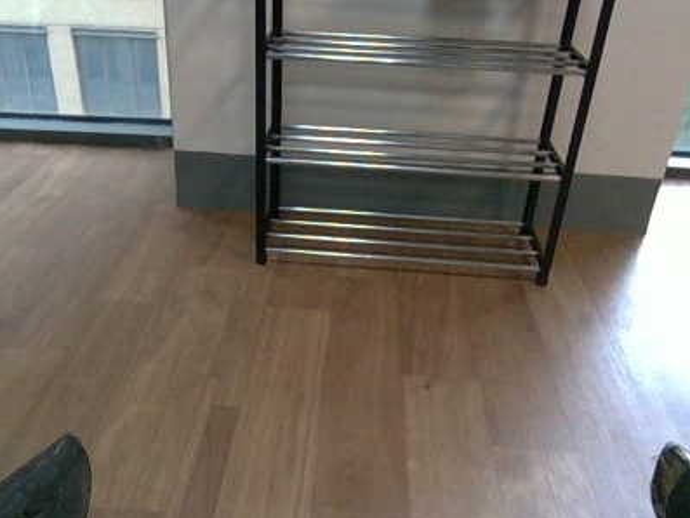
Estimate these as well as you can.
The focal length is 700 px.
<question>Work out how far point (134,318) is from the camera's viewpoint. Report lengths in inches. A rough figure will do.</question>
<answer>40 inches.</answer>
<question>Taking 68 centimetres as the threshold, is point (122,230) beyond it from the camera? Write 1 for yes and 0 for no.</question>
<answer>1</answer>
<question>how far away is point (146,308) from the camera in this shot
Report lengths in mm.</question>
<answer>1038 millimetres.</answer>
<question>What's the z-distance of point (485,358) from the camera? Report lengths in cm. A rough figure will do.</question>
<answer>97 centimetres.</answer>
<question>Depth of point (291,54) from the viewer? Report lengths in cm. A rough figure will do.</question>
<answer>115 centimetres.</answer>
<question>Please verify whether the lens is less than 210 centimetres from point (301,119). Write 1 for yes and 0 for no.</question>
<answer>1</answer>
